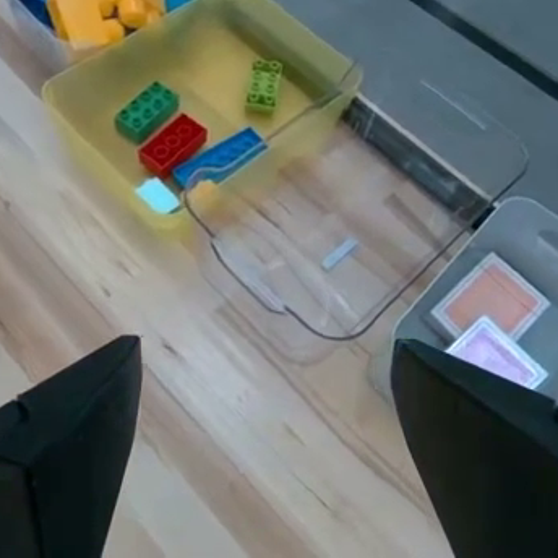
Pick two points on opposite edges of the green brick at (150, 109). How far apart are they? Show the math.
Actual span ≈ 6.6 cm
Opposite edges: (124, 133), (171, 91)
Span in pixels = √((171 - 124)² + (133 - 91)²) = 63 px
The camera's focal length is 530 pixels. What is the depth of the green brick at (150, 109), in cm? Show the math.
Depth = focal length × actual span / span in pixels = 530 × 6.6 / 63 = 55.5 cm
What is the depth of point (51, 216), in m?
0.49
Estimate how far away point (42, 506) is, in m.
0.06
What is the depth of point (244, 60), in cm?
58.9
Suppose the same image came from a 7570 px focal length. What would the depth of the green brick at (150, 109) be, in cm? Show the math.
Depth = focal length × actual span / span in pixels = 7570 × 6.6 / 63 = 793.0 cm
